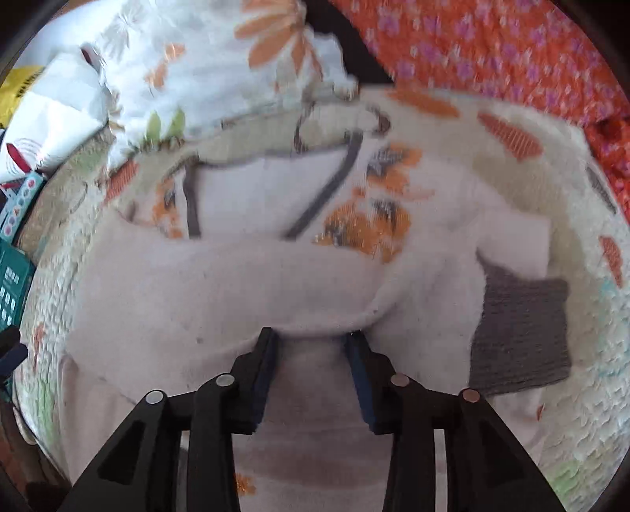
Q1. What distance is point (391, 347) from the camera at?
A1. 10.9 centimetres

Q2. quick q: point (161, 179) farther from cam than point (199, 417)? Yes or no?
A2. yes

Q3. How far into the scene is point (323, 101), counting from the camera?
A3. 24.1 centimetres

